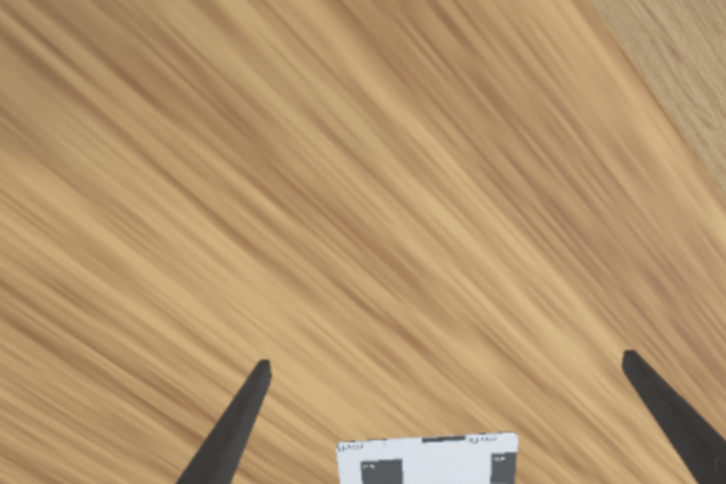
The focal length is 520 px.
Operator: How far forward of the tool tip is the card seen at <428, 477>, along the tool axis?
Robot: Approximately 0.083 m.
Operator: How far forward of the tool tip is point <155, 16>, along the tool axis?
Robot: Approximately 0.072 m.
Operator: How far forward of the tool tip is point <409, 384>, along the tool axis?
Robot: Approximately 0.081 m.
